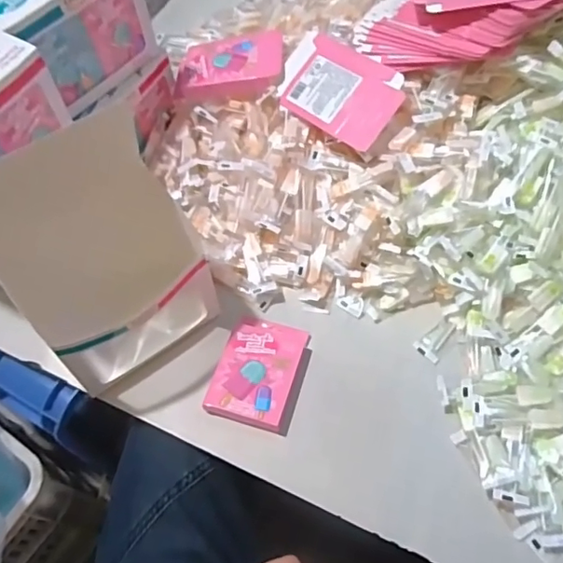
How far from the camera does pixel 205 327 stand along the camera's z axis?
624mm

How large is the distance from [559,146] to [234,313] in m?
0.410

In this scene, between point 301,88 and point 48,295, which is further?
point 301,88

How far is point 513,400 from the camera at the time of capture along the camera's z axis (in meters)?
0.539

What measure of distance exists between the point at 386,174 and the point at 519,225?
0.521 feet

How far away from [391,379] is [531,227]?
228 mm

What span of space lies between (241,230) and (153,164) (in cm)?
17.1

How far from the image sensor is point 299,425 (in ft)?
1.849

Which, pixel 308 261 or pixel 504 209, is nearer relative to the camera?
pixel 504 209

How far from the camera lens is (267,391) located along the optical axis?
55.7cm

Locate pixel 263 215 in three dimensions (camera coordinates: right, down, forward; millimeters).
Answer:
(-20, -75, 634)

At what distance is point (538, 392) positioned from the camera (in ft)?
1.765

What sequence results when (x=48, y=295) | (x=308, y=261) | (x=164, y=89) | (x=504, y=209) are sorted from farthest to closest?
(x=164, y=89)
(x=308, y=261)
(x=504, y=209)
(x=48, y=295)

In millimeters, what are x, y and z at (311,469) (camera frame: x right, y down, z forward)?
(32, 191, 538)

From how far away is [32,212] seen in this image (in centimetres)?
45.6

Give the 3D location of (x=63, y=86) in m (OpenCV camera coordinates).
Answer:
(-0.234, -0.210, 0.603)

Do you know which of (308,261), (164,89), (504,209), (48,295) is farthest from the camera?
(164,89)

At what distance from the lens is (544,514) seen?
491 mm

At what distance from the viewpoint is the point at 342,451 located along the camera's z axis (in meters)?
0.548

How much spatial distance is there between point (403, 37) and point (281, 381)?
16.71 inches

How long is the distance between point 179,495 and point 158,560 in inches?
2.40

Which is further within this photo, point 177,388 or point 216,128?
point 216,128

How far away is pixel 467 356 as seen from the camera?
0.582m
